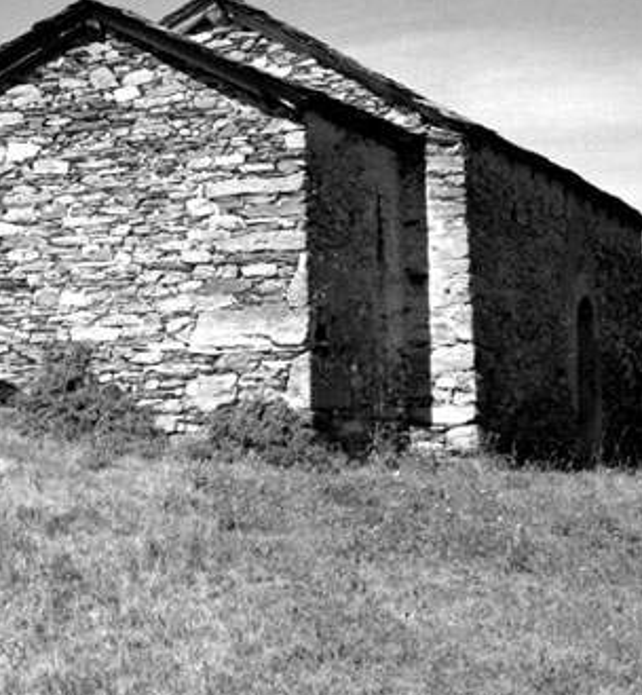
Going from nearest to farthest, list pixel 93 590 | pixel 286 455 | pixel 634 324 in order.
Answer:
pixel 93 590
pixel 286 455
pixel 634 324

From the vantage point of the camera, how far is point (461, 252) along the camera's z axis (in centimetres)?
1797

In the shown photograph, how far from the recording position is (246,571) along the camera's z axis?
10820 millimetres

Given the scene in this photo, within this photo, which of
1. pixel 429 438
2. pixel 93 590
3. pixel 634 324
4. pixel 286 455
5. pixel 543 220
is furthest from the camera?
pixel 634 324

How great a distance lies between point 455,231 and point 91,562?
8.67 metres

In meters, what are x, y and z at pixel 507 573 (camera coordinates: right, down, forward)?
(1.54, 1.87, 11.54)

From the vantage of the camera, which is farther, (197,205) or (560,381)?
(560,381)

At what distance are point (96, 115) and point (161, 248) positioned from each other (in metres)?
1.92

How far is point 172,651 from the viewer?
933 cm

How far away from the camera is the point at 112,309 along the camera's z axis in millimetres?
16044

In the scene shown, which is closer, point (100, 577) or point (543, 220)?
point (100, 577)

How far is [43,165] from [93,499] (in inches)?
217

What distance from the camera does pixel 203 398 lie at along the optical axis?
15.6 m

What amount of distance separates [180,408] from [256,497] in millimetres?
2922

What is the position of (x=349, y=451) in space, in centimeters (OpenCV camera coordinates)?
(33, 122, 1618)

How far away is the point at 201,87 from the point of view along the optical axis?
15.8 meters

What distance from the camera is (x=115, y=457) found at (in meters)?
14.5

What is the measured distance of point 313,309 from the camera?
15.5 m

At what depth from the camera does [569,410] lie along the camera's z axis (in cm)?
2198

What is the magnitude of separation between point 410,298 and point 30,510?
7.45 meters

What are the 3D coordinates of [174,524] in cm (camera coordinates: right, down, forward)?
(-128, 154, 1187)

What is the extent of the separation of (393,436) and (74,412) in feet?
13.3
